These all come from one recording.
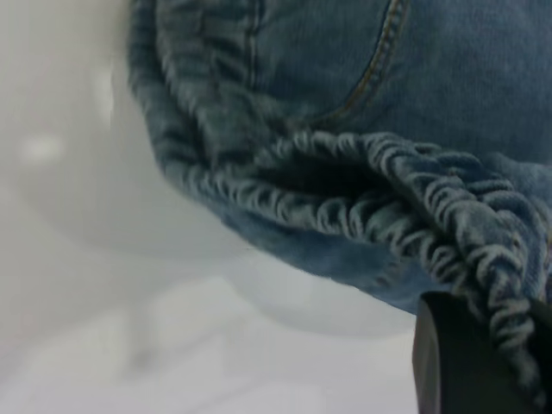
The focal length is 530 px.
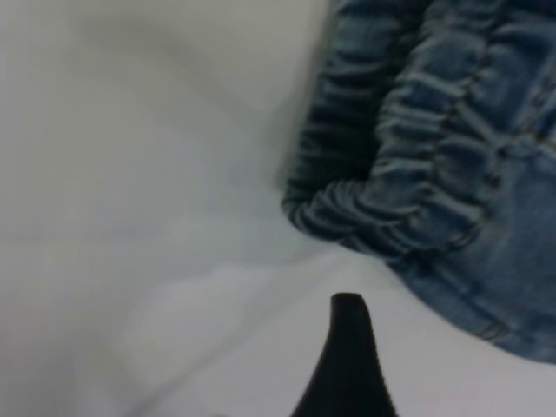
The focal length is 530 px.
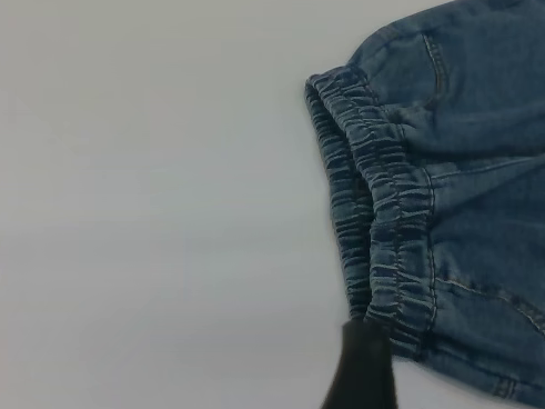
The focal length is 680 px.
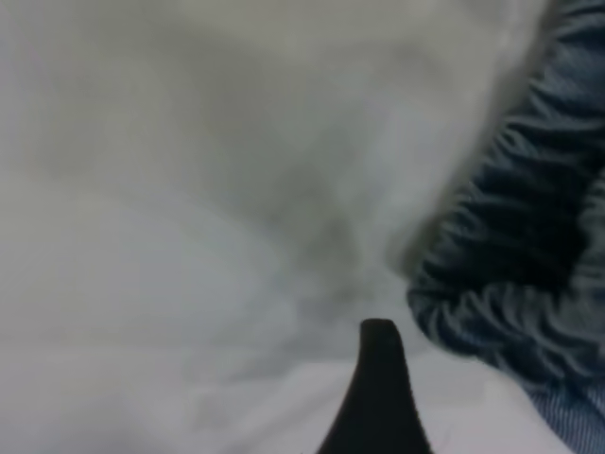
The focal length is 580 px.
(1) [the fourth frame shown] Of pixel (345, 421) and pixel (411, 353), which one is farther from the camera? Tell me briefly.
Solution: Pixel (411, 353) is farther.
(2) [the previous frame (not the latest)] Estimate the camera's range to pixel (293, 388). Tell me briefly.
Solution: Close to 43.7cm.
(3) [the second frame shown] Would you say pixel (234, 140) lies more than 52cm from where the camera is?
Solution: no
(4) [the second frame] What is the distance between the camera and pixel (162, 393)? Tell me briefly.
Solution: The camera is 28.5cm from pixel (162, 393).
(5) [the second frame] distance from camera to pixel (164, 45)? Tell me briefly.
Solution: Depth: 20.3cm.
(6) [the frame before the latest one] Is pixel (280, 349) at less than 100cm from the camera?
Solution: yes
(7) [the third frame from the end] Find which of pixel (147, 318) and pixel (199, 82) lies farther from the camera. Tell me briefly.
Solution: Pixel (147, 318) is more distant.
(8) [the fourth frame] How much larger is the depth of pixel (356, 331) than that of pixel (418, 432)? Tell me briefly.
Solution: About 12.3cm further away.
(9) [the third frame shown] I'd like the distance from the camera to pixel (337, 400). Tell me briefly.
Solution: Approximately 9.6cm.
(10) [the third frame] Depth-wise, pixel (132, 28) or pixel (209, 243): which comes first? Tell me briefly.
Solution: Pixel (209, 243) is the nearer one.
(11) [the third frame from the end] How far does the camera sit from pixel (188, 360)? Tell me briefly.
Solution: 27.8cm or so.
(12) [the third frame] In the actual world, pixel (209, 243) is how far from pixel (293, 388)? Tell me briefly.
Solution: I'd say 11.3cm.
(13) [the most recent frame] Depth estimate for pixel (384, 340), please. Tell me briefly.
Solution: I'd estimate 11.3cm.
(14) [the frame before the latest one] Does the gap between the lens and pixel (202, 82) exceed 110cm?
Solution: no
